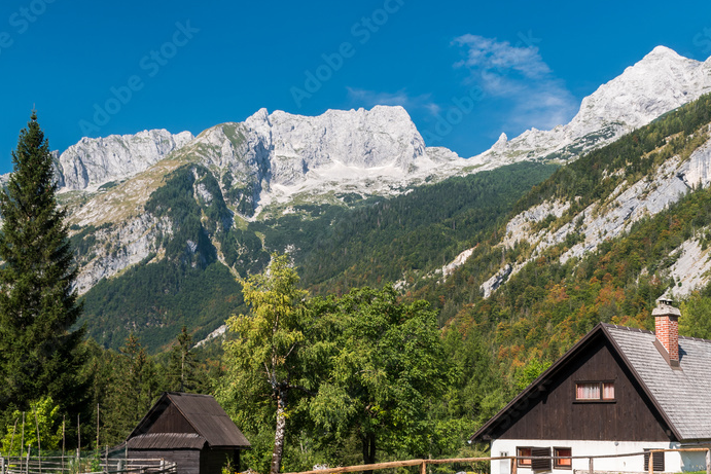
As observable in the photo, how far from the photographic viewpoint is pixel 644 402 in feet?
109

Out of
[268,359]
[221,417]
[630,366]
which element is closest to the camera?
[630,366]

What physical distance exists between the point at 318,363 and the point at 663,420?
19468 mm

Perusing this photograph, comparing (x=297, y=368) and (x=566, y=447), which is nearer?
(x=566, y=447)

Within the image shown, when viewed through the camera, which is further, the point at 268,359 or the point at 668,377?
the point at 268,359

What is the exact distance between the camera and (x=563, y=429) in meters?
35.8

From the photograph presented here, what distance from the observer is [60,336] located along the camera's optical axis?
166 ft

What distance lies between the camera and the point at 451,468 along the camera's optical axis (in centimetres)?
5900

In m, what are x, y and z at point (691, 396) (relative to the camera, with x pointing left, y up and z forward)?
(-17.50, -8.31, 34.70)

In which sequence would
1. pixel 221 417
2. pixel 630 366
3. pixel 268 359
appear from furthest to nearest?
pixel 221 417
pixel 268 359
pixel 630 366

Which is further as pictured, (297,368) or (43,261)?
(43,261)

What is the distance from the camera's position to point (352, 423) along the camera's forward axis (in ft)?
144

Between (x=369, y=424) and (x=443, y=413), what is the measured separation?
36.7 meters

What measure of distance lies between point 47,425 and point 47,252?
42.7 ft

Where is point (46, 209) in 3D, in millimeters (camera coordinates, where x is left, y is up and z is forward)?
(22863, 2014, 53715)

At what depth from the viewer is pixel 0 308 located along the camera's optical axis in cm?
4990

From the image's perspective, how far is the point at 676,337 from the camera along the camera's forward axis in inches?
1486

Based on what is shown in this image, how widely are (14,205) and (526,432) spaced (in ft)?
134

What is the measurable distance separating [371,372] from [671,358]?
17232mm

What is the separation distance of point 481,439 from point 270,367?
13048mm

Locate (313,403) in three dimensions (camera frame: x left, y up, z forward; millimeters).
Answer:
(2385, -9601, 39965)

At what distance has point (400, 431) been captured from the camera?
45.0 m

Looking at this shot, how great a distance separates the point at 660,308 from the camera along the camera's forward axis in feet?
125
